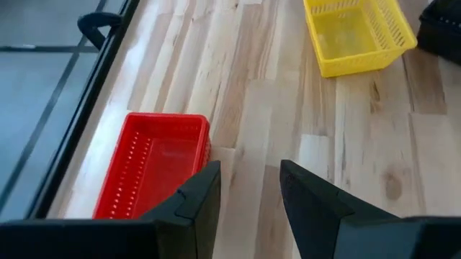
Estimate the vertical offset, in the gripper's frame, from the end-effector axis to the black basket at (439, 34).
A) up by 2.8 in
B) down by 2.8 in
A) up by 2.8 in
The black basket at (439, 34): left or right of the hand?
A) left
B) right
B) right
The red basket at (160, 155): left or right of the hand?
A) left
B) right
A) left
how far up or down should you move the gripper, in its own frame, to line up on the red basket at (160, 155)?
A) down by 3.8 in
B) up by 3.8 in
A) down by 3.8 in
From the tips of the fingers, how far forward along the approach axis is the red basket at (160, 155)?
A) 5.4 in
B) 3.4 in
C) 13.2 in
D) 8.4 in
D) 8.4 in
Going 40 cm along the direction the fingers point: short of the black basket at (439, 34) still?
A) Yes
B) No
B) No
